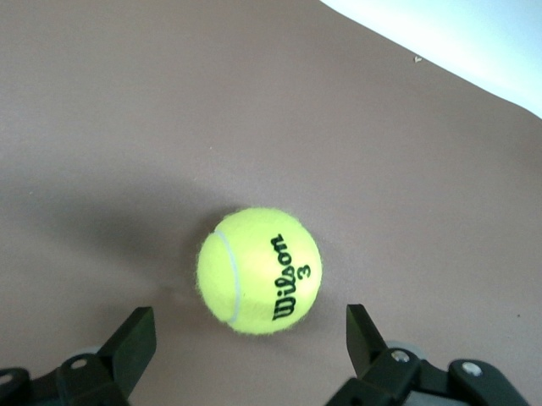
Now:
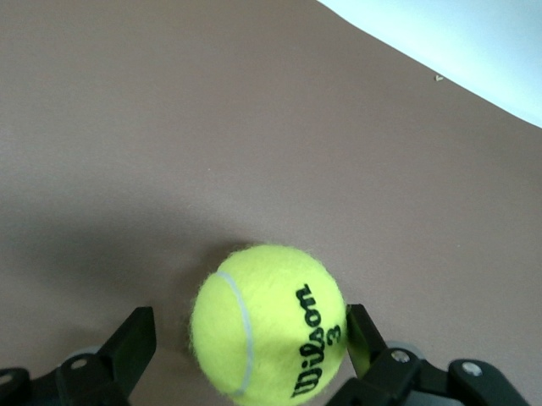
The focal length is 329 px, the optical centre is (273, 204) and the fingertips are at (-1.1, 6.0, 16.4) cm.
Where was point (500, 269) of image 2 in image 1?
[467, 231]
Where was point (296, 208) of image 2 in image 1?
[286, 179]
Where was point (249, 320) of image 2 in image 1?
[235, 262]
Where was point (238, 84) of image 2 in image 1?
[234, 72]
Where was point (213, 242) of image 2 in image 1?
[216, 209]
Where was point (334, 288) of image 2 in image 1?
[308, 238]
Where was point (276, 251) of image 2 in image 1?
[258, 211]
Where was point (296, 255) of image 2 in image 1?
[275, 213]
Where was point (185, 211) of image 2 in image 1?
[191, 184]
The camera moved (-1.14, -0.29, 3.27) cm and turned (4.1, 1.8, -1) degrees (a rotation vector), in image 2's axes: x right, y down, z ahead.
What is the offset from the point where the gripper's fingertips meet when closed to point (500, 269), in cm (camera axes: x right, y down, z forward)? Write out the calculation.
Match in image 1: (467, 231)
Lens distortion: small
Corrected for the turn = (467, 231) rotated by (-4.1, -1.8, 1) degrees = (454, 257)
Parallax in x = 454 - 500 = -46 px
Pixels from centre = 454 - 273 = 181 px
Depth = (focal length × move right - pixels from centre × move ahead) / parallax = (329 × (-1.14) - 181 × 3.27) / (-46) = (-375.06 - 591.87) / (-46) = -966.93 / (-46) = 21.0 cm
Right of the camera ≈ 14.7 cm
Down from the camera ≈ 4.2 cm
From the fingertips = (right, down, depth) - fingertips = (14.7, 4.2, 21.0) - (-1.1, 6.0, 16.4) = (15.8, -1.8, 4.6) cm
Between the fingers? no
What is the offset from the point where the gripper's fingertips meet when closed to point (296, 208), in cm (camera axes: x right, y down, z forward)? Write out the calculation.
Match in image 1: (286, 179)
Lens distortion: small
Corrected for the turn = (286, 179) rotated by (-4.1, -1.8, 1) degrees = (276, 203)
Parallax in x = 276 - 296 = -20 px
Pixels from centre = 276 - 273 = 3 px
Depth = (focal length × move right - pixels from centre × move ahead) / parallax = (329 × (-1.14) - 3 × 3.27) / (-20) = (-375.06 - 9.81) / (-20) = -384.87 / (-20) = 19.2 cm
Right of the camera = (x - centre x) × depth / focal length = (296 - 273) × 19.2 / 329 = 1.3 cm
Down from the camera = (y - centre y) × depth / focal length = (208 - 204) × 19.2 / 329 = 0.2 cm
From the fingertips = (right, down, depth) - fingertips = (1.3, 0.2, 19.2) - (-1.1, 6.0, 16.4) = (2.4, -5.8, 2.8) cm
Between the fingers? no
